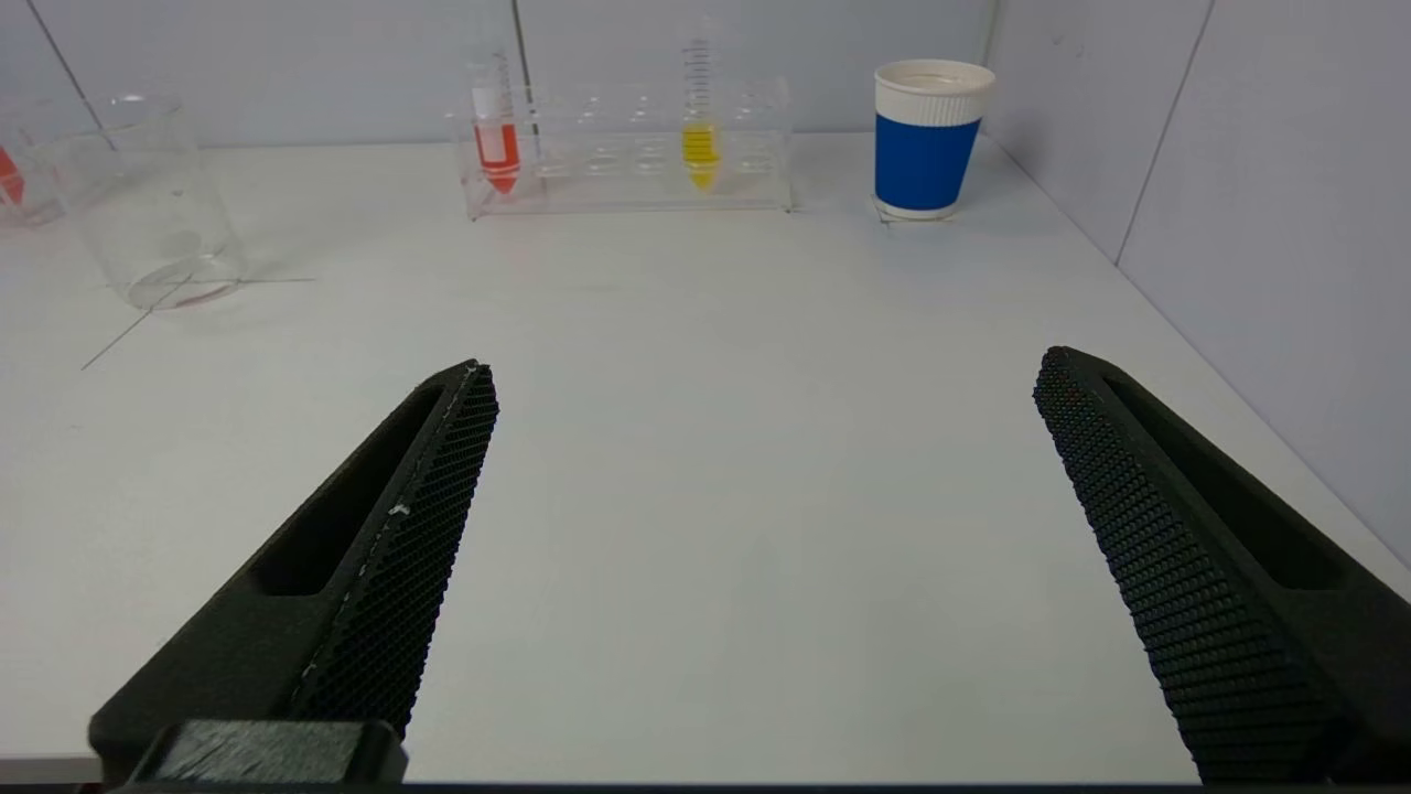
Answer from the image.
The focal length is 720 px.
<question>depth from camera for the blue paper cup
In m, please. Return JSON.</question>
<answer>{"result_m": 0.443}</answer>
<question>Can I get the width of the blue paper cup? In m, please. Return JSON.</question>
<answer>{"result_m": 0.063}</answer>
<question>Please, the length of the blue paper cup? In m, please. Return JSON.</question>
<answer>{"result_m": 0.106}</answer>
